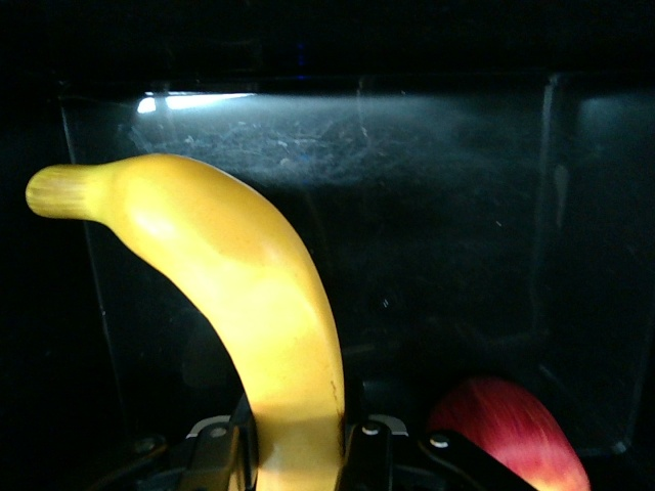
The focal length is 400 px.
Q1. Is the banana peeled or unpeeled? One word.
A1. Unpeeled

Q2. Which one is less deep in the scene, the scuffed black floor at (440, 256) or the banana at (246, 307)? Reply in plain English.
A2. The banana, I think.

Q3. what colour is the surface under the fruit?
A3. The surface is black.

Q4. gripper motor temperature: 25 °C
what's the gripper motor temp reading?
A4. 25 °C

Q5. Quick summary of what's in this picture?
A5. A yellow banana is between the gripper's fingers, with a red apple at the lower right, over a shiny, scuffed black surface.

